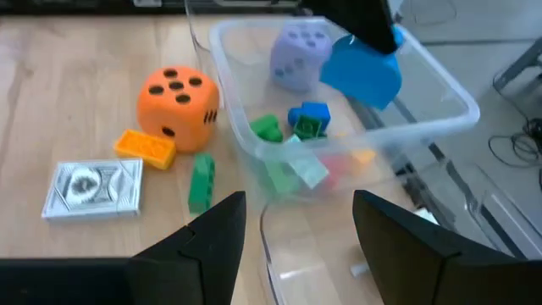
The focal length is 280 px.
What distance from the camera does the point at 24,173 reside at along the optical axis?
311 millimetres

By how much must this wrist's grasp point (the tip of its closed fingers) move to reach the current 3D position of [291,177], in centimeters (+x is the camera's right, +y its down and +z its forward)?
(1.3, 1.0, 22.2)

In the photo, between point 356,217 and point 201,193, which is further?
point 201,193

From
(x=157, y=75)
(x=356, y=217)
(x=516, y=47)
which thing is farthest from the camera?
(x=516, y=47)

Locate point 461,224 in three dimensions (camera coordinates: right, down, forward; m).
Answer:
(0.240, 0.090, 0.344)

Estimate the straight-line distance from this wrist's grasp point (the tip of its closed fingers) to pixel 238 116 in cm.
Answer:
13.3

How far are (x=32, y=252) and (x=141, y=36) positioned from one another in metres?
0.387

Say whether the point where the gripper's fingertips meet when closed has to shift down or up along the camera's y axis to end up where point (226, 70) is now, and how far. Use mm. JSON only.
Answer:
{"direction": "up", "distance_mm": 95}

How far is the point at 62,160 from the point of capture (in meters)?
0.328

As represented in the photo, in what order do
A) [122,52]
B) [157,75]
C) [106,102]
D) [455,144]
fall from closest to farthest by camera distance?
[157,75]
[106,102]
[122,52]
[455,144]

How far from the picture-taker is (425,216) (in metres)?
0.318

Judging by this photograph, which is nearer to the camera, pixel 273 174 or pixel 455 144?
pixel 273 174

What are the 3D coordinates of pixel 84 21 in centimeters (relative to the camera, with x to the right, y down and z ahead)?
(-34.2, -24.0, 49.1)

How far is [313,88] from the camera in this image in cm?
47.5

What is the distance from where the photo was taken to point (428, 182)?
0.390 m

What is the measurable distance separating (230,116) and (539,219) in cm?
188.5

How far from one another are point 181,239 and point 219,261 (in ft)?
0.039

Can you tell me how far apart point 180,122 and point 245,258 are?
0.169m

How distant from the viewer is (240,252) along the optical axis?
0.307 ft

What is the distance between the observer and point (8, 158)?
1.044 feet

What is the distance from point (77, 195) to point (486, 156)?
6.574 feet

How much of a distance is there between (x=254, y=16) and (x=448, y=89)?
0.445m

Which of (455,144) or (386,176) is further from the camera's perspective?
(455,144)

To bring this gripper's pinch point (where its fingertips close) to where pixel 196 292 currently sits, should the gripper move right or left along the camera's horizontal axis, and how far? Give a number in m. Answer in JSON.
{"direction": "left", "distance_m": 0.026}

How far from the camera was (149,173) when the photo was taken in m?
0.338

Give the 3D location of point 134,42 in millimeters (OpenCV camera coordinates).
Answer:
(-244, -196, 479)

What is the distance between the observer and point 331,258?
31.3cm
